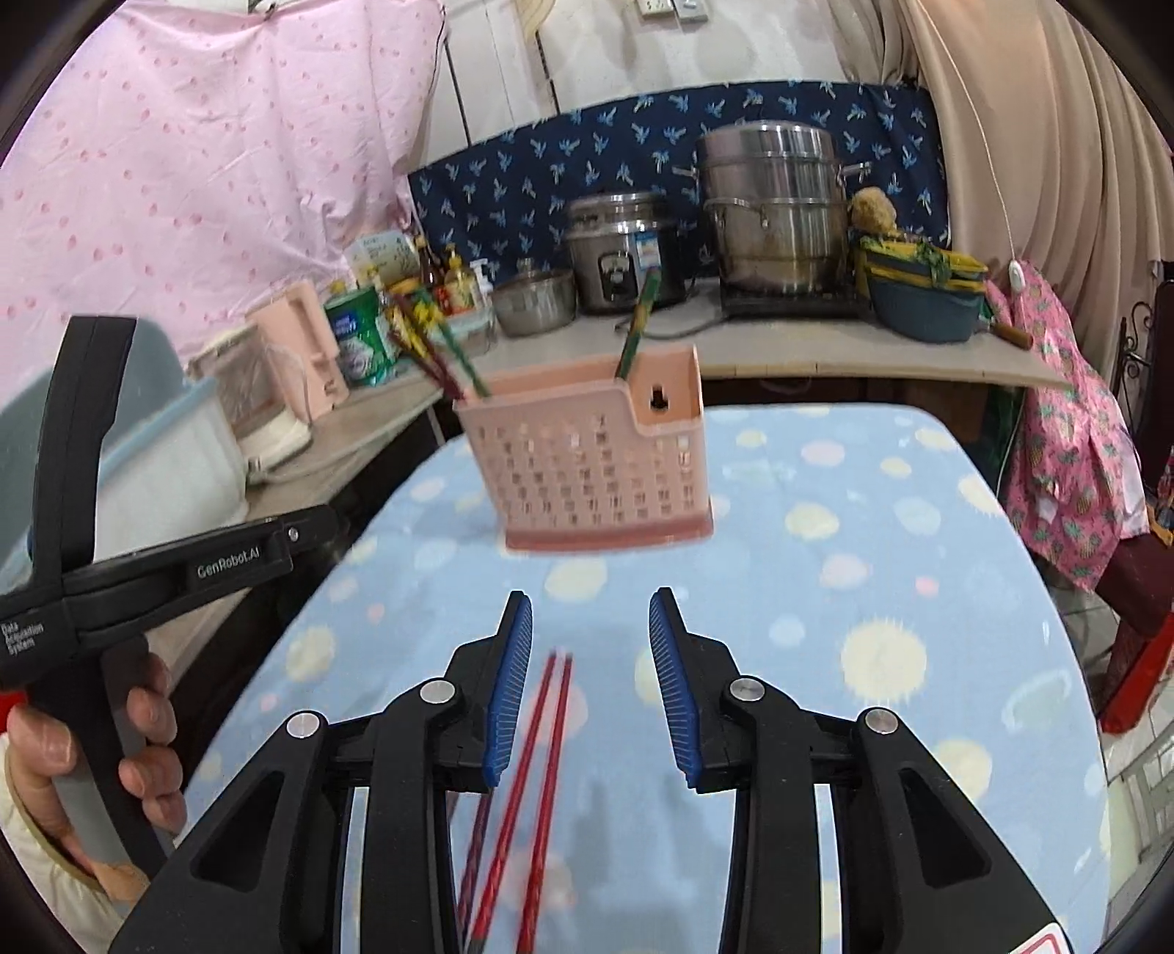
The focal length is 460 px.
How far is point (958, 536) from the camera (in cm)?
28.8
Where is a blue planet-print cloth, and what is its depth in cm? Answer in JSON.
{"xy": [862, 571], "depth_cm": 29.5}
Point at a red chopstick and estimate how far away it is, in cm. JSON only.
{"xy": [540, 853], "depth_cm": 18.7}
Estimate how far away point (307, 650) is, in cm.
34.3
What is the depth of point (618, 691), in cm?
26.9
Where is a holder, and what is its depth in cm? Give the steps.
Pixel: (588, 459)
Opposite edges: (480, 470), (704, 439)
Span in the image = √((704 - 480)² + (470 - 439)²) = 226 px
Actual span ≈ 17.9 cm
Distance from the camera = focal length × actual span / span in the image = 460 × 17.9 / 226 = 36.4 cm
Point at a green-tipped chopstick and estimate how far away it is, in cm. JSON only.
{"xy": [621, 369], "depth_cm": 30.1}
